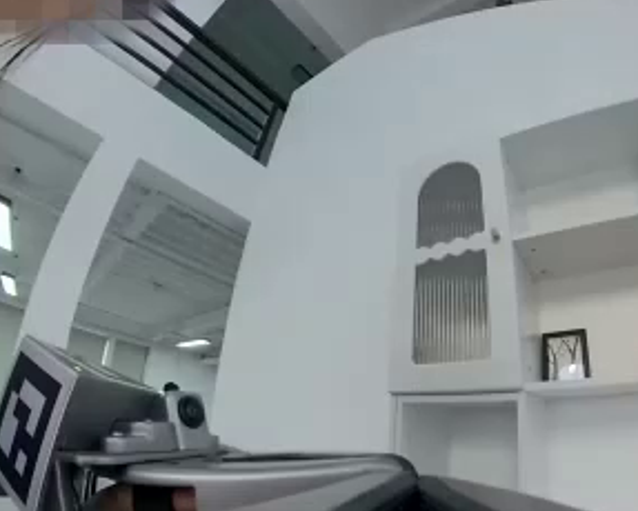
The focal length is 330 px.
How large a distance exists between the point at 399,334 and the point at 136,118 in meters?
1.907

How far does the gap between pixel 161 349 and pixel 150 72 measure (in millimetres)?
4734

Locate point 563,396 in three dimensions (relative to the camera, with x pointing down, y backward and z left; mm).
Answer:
(304, -549, -515)

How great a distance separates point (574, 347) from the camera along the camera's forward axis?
1.916ft

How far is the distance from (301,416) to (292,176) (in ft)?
4.398

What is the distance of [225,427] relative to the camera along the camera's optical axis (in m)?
1.477

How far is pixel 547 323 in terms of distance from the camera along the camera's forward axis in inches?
26.20

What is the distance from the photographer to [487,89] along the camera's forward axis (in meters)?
1.155

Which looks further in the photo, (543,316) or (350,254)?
(350,254)

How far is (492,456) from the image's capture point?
0.618 meters

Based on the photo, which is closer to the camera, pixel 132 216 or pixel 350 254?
pixel 350 254

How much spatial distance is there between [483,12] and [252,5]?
244.0 cm

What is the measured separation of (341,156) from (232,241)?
3.625 ft

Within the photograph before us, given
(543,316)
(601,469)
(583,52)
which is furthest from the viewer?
(583,52)

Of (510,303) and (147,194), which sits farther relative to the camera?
(147,194)

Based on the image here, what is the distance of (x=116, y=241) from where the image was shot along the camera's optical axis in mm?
2690

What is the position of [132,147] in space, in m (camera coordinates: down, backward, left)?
(-0.582, -1.794, 1.019)

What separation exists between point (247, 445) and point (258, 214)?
129.8 cm

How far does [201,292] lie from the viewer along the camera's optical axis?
3470 mm

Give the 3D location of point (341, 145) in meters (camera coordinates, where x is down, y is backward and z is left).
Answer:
(-0.576, -1.753, -0.101)

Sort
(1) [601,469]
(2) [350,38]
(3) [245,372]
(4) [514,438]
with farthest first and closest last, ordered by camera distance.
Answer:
(2) [350,38] → (3) [245,372] → (4) [514,438] → (1) [601,469]

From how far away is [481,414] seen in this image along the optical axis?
679mm

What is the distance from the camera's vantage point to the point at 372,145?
5.069 ft
